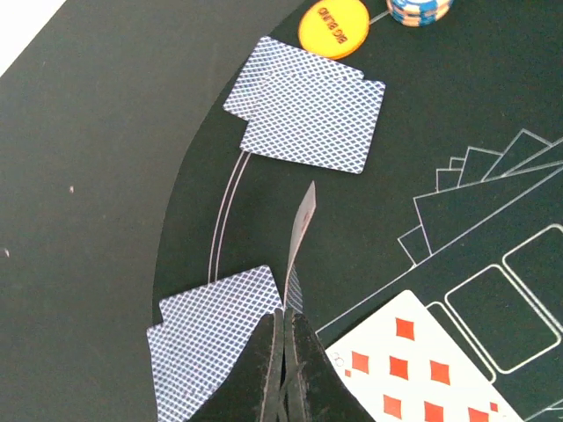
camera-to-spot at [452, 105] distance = 8.1 inches
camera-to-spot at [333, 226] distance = 8.4 inches
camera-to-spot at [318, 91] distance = 9.1 inches
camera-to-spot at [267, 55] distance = 9.8 inches
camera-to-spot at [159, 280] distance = 9.6 inches
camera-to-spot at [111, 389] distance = 9.4 inches
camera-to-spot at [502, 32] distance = 8.0 inches
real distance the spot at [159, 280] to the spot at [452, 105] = 8.8 inches
